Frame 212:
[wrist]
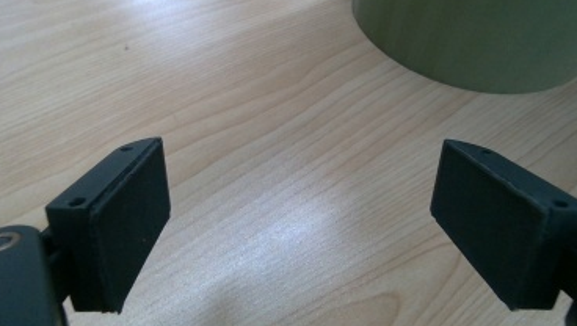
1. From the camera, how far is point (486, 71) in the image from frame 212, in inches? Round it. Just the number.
8
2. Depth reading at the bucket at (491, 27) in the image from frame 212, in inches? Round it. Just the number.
7
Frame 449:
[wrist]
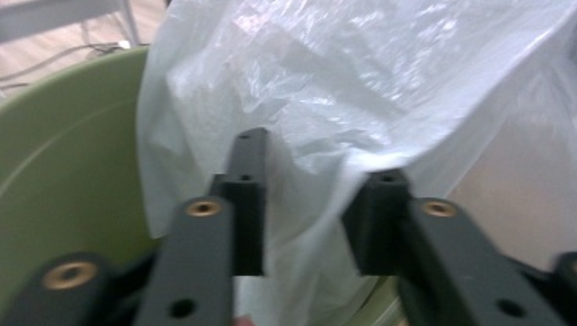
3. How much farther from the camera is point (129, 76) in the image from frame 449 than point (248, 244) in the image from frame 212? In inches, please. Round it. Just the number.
3
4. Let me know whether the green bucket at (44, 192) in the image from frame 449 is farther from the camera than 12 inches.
No
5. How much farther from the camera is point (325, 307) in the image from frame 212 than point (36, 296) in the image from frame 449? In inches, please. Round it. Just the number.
3
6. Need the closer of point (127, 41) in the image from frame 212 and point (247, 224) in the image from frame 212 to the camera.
point (247, 224) in the image from frame 212
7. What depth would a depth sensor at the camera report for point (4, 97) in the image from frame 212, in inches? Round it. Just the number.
8
